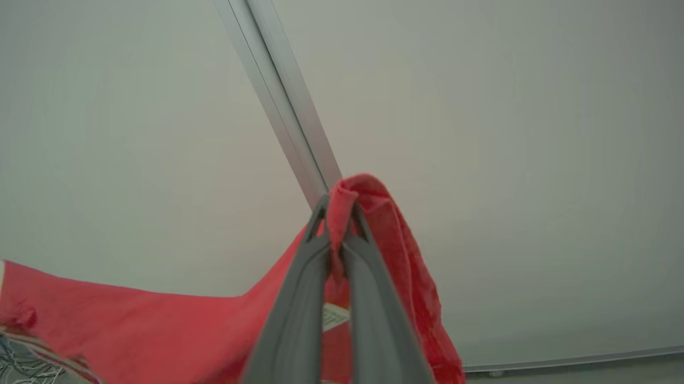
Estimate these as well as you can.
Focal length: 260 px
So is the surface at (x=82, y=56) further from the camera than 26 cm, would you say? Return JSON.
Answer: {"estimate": true}
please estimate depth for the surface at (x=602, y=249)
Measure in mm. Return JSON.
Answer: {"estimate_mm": 377}
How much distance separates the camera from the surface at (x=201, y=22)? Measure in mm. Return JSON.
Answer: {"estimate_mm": 336}
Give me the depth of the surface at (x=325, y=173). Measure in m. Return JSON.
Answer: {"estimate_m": 0.395}
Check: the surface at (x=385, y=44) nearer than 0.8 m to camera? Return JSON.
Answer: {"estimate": true}
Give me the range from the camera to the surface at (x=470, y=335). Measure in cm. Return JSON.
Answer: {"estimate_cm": 48.1}
